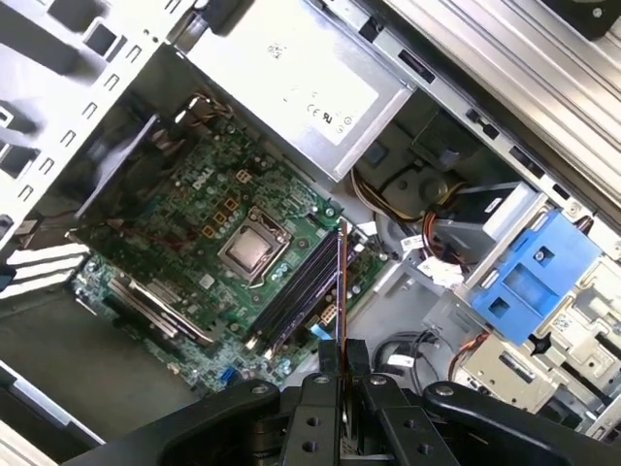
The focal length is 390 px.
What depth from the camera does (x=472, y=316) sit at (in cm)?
26.7

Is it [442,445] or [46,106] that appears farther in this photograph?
[46,106]

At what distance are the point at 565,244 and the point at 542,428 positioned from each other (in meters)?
0.191

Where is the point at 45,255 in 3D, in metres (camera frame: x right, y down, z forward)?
(-0.225, 0.016, 0.321)

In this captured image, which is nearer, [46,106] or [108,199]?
[108,199]

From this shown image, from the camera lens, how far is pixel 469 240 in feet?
1.002

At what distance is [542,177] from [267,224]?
0.245m

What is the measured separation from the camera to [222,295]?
0.401 m

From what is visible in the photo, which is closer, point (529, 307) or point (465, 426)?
point (465, 426)

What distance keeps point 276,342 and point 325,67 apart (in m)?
0.260

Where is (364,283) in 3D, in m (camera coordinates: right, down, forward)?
(0.055, 0.049, 0.399)

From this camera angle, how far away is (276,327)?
39.6 cm

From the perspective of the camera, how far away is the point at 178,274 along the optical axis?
0.394m

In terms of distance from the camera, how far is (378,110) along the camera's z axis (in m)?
0.247

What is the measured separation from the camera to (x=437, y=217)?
1.146ft

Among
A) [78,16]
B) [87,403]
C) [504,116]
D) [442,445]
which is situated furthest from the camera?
[78,16]

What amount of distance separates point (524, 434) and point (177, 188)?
1.221 feet

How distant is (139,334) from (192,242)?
114 mm

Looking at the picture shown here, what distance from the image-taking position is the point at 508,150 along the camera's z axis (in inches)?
9.43

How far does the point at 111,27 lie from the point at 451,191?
38.4cm

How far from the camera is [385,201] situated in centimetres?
39.4

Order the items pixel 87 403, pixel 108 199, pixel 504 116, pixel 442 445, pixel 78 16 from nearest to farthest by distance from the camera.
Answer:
pixel 442 445 → pixel 504 116 → pixel 108 199 → pixel 87 403 → pixel 78 16

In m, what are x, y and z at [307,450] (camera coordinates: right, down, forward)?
(-0.001, 0.046, 0.081)
